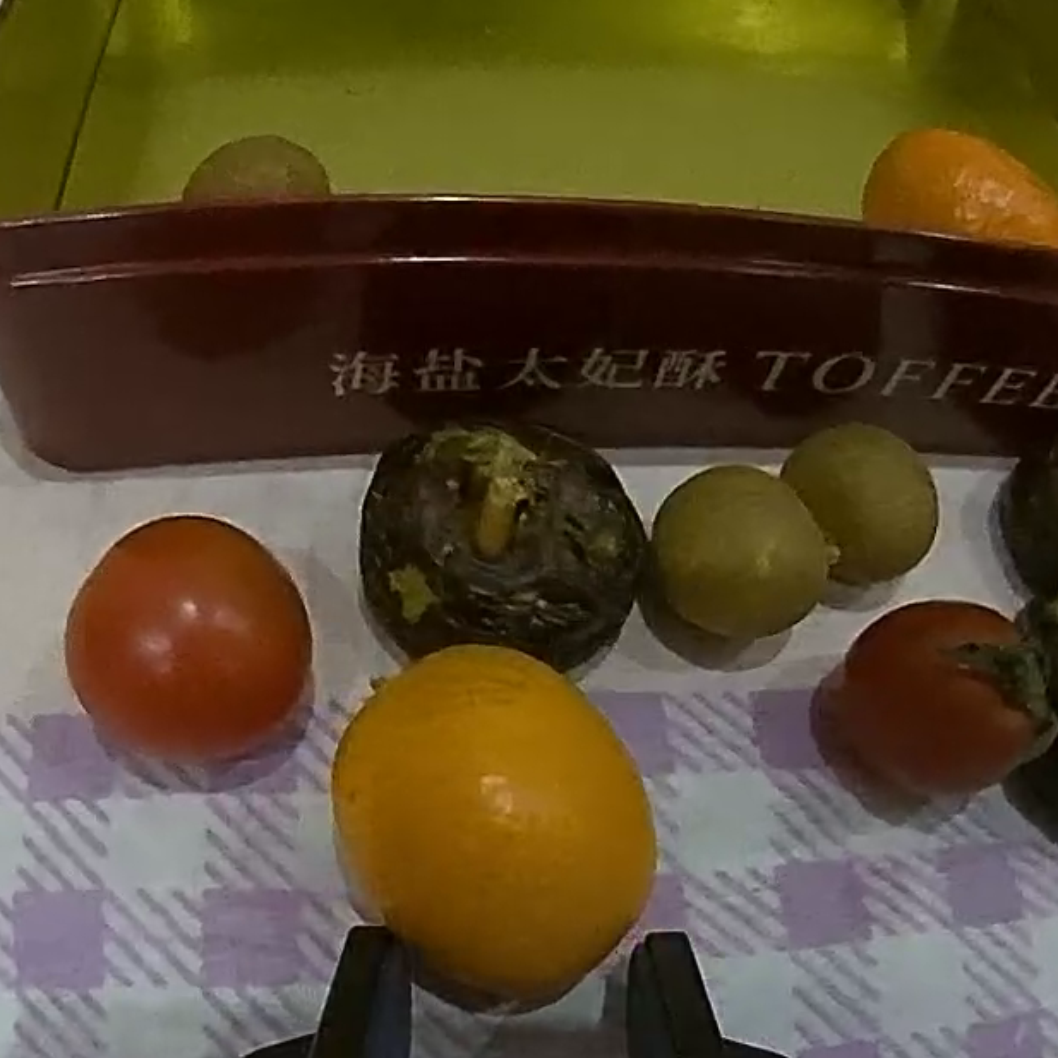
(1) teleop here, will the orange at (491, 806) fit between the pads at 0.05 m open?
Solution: Yep
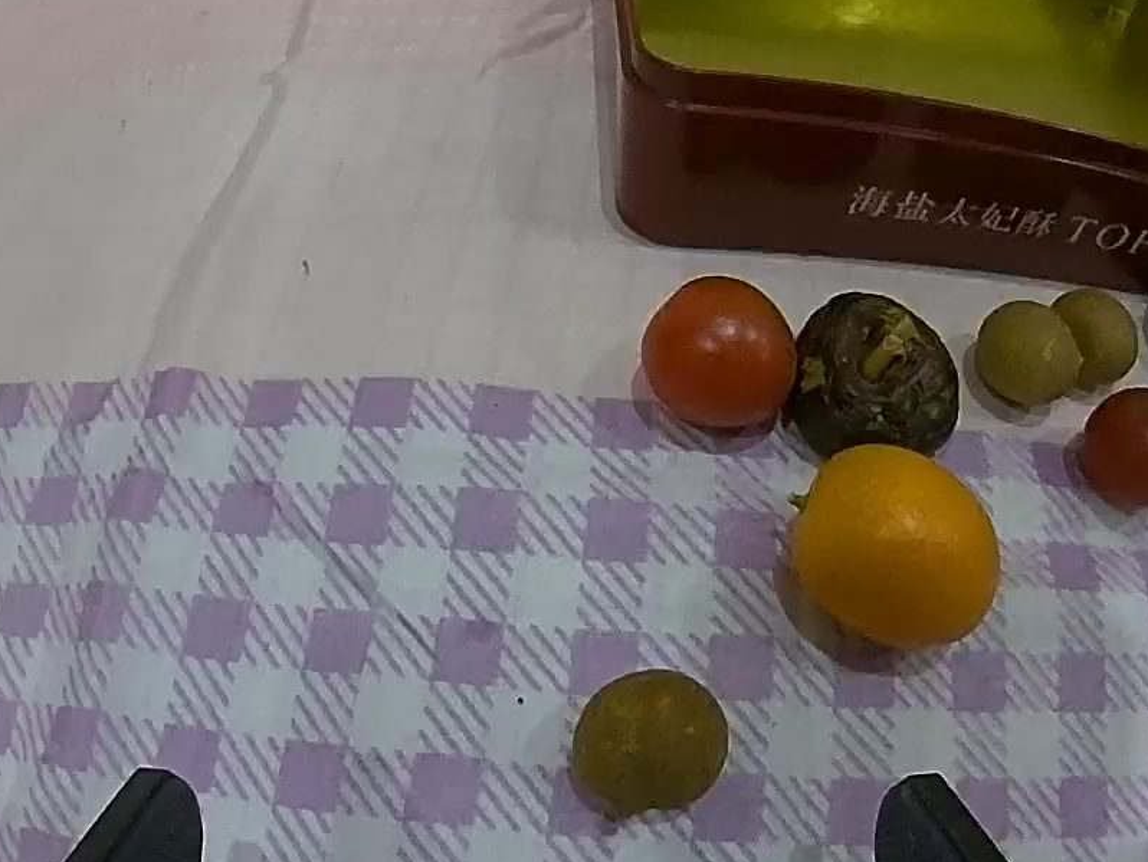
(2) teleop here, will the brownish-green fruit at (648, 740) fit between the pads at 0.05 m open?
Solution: Yep
